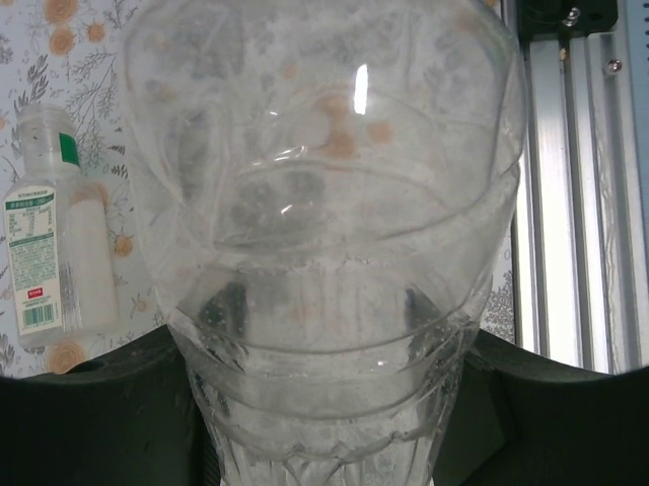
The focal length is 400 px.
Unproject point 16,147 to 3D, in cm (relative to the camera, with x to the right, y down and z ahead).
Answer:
(-30.3, -9.7, 39.2)

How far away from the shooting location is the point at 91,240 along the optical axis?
0.336m

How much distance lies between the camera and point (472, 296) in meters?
0.302

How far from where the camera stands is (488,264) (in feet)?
1.004

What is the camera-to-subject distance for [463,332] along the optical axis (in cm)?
9.7

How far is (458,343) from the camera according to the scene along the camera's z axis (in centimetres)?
9.1

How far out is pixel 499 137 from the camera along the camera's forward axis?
0.326 metres

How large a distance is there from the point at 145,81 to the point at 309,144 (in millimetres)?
170

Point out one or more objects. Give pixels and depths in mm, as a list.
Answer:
- ridged aluminium rail [568, 201]: 302 mm

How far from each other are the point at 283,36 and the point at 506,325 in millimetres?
304

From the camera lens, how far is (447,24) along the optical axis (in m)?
0.326

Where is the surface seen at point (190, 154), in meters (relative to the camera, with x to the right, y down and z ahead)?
(-0.118, -0.081, 0.359)

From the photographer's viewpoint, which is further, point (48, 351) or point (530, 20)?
point (48, 351)

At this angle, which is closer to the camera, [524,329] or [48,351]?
[524,329]

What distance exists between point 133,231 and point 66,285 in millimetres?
77

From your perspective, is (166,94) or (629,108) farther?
(166,94)

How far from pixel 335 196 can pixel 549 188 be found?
168mm

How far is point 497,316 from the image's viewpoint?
11.81 inches
